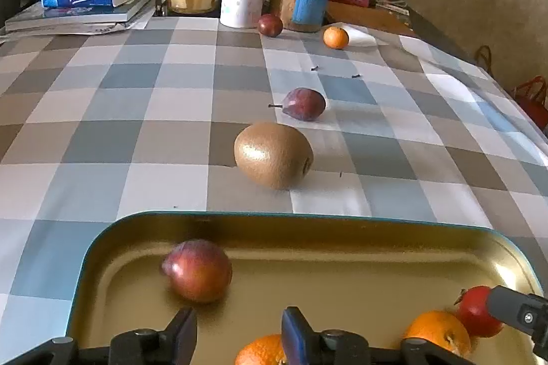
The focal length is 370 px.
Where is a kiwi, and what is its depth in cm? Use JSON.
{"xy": [272, 154], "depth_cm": 25.7}
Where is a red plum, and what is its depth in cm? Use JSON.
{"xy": [198, 270], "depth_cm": 20.2}
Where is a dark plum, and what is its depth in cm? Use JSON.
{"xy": [305, 103], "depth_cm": 34.2}
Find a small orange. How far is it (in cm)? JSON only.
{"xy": [336, 37], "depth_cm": 49.6}
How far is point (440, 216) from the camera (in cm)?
29.7
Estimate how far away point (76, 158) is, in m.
0.299
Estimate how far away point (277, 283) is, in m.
0.236
